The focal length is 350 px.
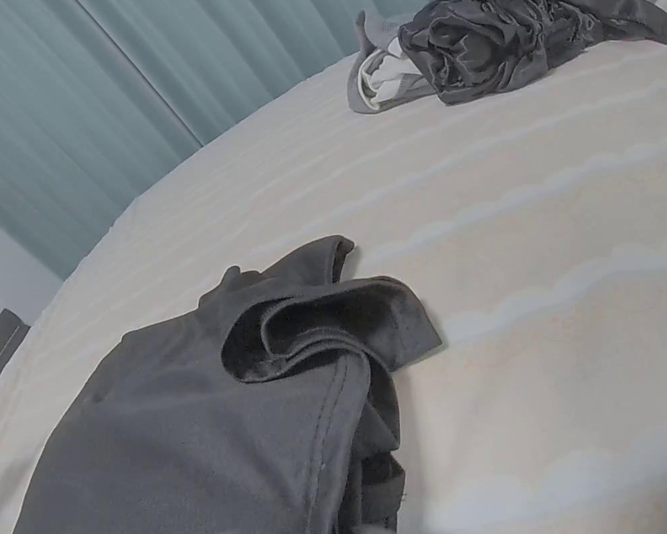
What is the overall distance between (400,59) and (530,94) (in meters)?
0.17

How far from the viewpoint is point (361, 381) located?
0.428ft

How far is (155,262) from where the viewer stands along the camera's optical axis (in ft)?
1.59

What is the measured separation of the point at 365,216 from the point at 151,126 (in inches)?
69.30

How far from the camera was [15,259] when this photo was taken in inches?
74.82

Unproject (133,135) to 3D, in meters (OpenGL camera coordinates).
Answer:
(-0.992, 0.727, -1.616)

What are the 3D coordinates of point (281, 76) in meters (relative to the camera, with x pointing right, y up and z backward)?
(-0.208, 0.854, -1.491)

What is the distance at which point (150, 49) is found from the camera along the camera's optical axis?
137.4 cm

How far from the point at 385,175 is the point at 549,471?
0.820 feet

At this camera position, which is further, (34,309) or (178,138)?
(34,309)

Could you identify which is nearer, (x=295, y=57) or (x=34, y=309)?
(x=295, y=57)

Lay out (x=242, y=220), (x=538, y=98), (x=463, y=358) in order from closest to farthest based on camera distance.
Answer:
(x=463, y=358)
(x=538, y=98)
(x=242, y=220)

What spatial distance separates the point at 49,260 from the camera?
6.797 feet

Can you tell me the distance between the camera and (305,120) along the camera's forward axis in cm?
64.2

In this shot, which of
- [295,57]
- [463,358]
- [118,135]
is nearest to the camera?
[463,358]

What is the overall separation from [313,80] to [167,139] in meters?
0.94

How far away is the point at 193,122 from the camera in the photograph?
160.2 centimetres

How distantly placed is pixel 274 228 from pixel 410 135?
0.16 meters

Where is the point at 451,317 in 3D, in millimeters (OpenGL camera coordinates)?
(54, -21, -153)

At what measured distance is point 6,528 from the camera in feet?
0.62

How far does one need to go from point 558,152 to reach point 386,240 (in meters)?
0.13

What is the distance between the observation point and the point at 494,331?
13.7 centimetres

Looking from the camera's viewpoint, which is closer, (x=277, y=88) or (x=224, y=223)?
(x=224, y=223)
